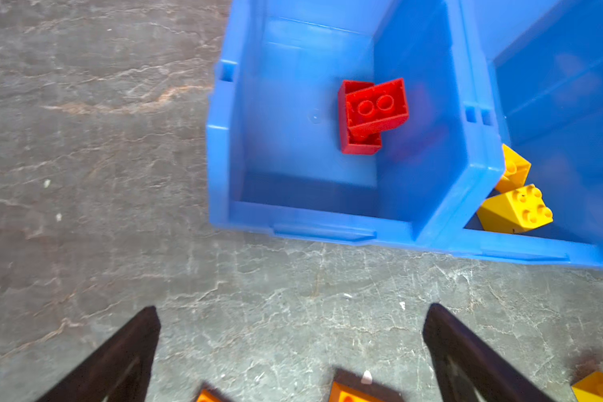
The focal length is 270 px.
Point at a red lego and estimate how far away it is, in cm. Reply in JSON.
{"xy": [373, 107], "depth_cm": 22.3}
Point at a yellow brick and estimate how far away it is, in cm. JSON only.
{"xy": [517, 165], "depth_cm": 25.4}
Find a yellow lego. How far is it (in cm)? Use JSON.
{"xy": [512, 212], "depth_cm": 22.4}
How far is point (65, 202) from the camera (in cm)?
21.6
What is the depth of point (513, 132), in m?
0.284
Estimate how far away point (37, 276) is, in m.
0.198
